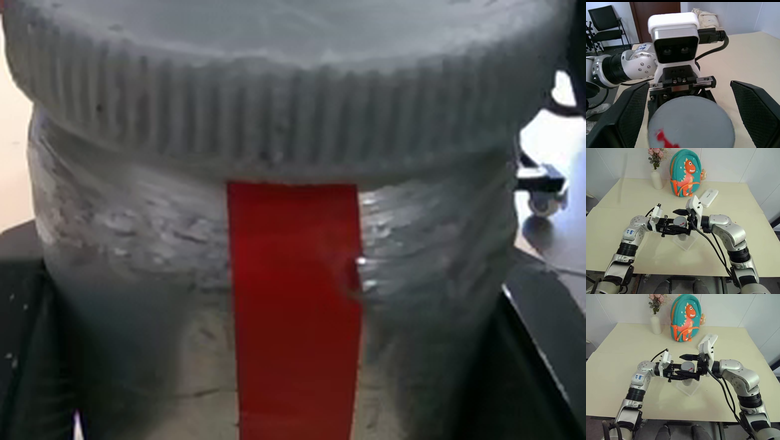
Query: How far from the camera would you say the lid at (287, 2) is?
Result: Around 60mm.
Query: What's the distance from my viewpoint to the surface at (369, 350)?
Result: Around 64mm.
Query: How much distance separates the camera from the surface at (423, 341)?
Result: Around 66mm.
